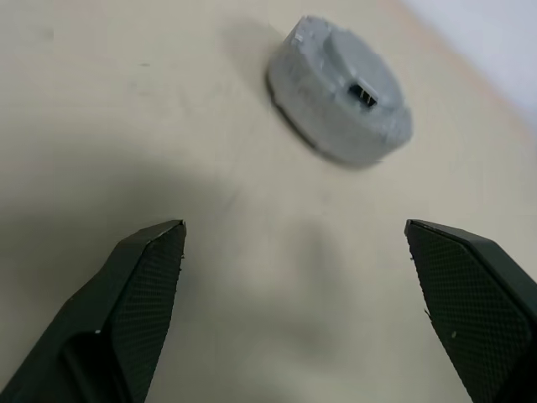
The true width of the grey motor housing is 8.1 cm.
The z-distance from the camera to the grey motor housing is 15.9 cm.
